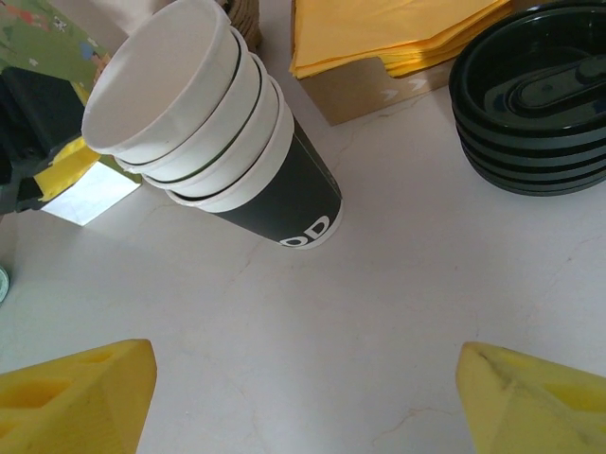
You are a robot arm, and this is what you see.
Camera's-eye view: which sideways move, left or right, would risk hitting the cup?
Left.

If this photo were converted to a disparity image with closer points shown lighter, which would be lighter, the brown cardboard carrier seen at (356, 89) or the cup?
The cup.

Suppose a lens blur is added that grows stronger with distance from the camera. Which of the cup or the brown cardboard carrier would be less blurred?
The cup.

To put the cup at the image centre by turning the camera, should the camera turn right or left?
Left.

